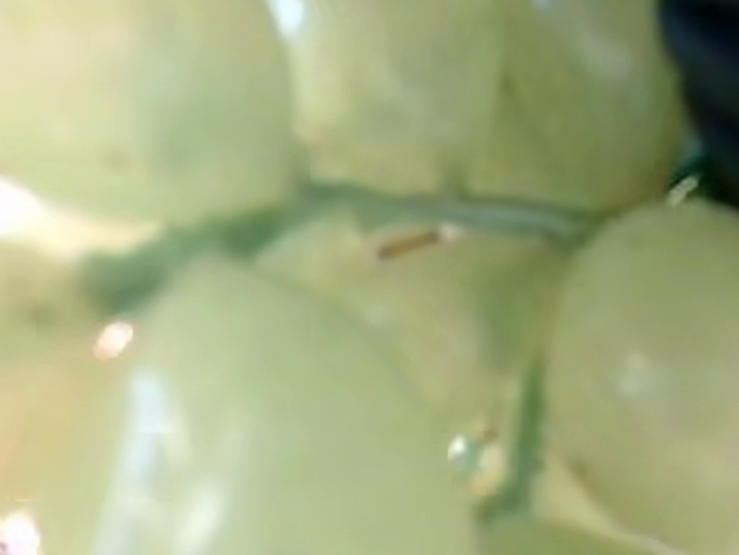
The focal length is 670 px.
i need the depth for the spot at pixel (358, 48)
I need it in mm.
70
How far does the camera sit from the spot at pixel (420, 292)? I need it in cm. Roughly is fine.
8
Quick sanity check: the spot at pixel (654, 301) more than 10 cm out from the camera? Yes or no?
No.
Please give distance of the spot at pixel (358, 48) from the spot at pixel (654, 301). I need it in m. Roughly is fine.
0.04
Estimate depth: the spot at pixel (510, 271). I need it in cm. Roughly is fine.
8
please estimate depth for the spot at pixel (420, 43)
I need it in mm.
71
